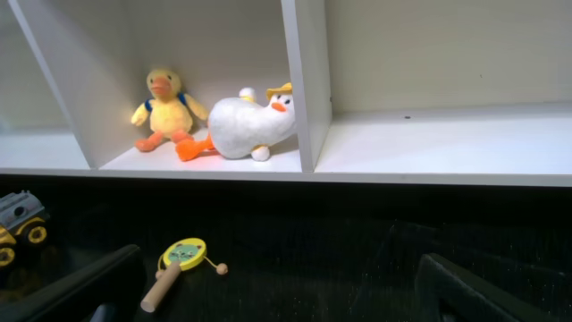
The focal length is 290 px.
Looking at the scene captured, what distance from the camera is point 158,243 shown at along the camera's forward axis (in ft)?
1.29

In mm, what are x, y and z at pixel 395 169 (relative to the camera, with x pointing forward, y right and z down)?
(307, 117, 6)

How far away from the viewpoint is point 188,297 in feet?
1.00

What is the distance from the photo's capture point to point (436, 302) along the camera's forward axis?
8.8cm

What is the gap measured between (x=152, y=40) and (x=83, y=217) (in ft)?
1.04

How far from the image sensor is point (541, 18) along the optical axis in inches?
14.71

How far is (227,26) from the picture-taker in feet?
1.47

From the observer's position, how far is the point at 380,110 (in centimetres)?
47.2

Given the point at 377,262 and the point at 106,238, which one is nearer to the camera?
the point at 377,262

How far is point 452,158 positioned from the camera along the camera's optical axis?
0.31m

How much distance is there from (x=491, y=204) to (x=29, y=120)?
952mm

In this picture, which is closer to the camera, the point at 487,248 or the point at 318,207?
the point at 487,248

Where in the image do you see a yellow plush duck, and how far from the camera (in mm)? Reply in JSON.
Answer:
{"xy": [162, 110], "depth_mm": 455}

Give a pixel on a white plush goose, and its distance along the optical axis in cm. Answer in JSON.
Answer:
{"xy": [251, 126], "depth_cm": 34.7}

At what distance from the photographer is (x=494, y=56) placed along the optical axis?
404mm

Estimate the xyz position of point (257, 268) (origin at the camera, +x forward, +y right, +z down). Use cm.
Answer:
(33.0, -3.0, 11.8)

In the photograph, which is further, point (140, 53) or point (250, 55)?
point (140, 53)

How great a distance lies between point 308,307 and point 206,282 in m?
0.12

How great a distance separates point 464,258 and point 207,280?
0.902ft
